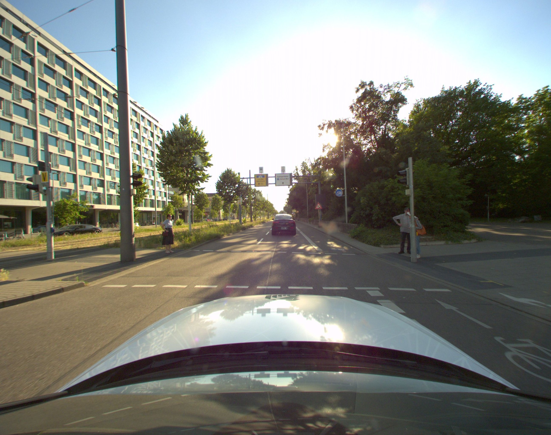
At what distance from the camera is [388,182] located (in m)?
12.8

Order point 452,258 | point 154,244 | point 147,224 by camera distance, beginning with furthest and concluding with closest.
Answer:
point 147,224 > point 154,244 > point 452,258

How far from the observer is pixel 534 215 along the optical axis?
72.9 feet

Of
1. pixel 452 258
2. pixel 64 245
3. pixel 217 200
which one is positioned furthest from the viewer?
pixel 217 200

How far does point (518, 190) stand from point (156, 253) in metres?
42.8

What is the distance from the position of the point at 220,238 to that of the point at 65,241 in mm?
11251

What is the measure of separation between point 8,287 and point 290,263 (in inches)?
257

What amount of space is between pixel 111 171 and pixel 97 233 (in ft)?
114

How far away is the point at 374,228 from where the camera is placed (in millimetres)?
13019

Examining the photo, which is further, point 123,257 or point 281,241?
point 281,241

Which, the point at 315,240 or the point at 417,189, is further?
the point at 315,240

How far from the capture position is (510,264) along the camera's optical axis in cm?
585

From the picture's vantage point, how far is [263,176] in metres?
27.9

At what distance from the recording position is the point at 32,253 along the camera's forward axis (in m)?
9.64

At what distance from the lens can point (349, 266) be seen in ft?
21.0

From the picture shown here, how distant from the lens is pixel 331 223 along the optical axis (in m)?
19.4

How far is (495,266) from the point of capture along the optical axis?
18.9 feet

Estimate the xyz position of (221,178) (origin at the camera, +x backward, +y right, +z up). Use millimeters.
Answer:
(-22531, -6368, 4131)

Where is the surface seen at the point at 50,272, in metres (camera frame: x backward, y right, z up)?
(-5.81, -6.46, -1.58)

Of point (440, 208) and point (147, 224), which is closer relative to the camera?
point (440, 208)

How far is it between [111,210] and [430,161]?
59508 mm

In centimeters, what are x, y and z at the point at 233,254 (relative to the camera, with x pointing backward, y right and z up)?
(-872, -194, -158)

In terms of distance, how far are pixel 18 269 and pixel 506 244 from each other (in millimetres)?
17319
